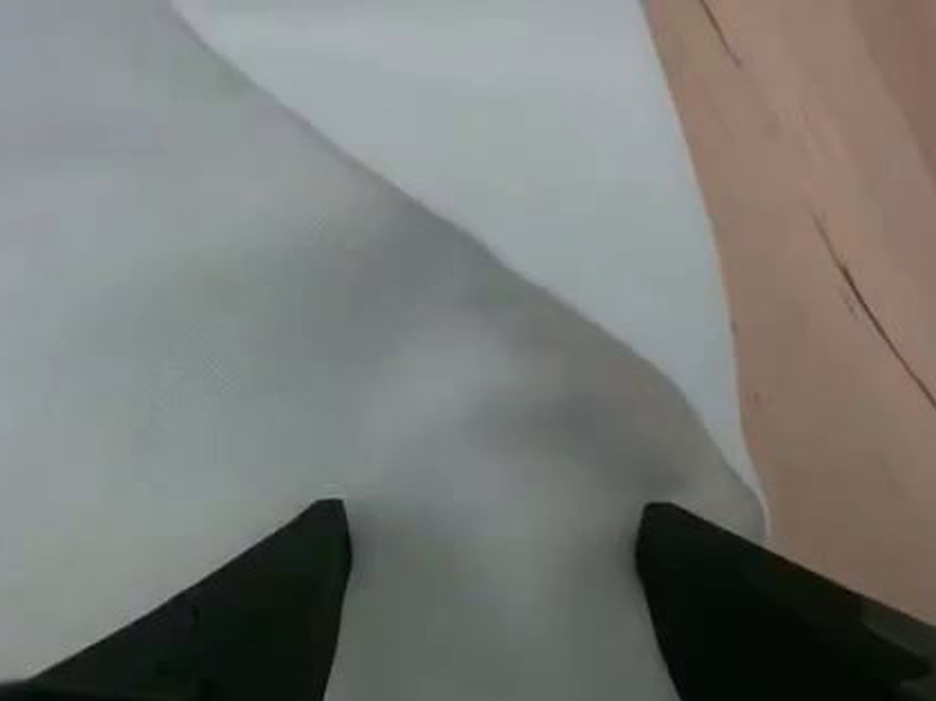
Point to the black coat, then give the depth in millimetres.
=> No black coat in this image
In this picture, the cloth seen at (153, 335) is left of the gripper or right?
=> left
